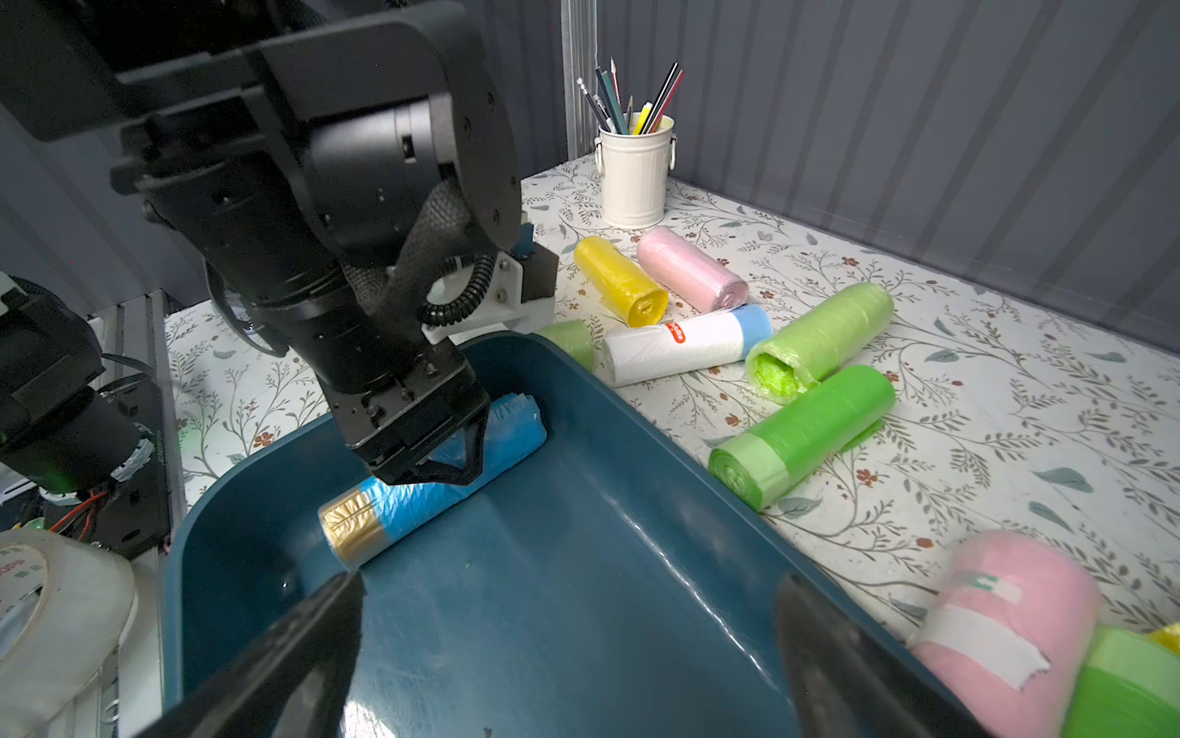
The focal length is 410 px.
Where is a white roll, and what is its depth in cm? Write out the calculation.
Location: (653, 352)
Endpoints: (605, 361), (771, 327)
Size in pixels = √((771 − 605)² + (361 − 327)²) = 169 px
Actual size ≈ 15.0 cm
Depth = focal length × actual size / size in pixels = 410 × 15.0 / 169 = 36.4 cm
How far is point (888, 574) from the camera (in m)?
0.256
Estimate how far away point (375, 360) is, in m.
0.191
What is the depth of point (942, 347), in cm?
38.5
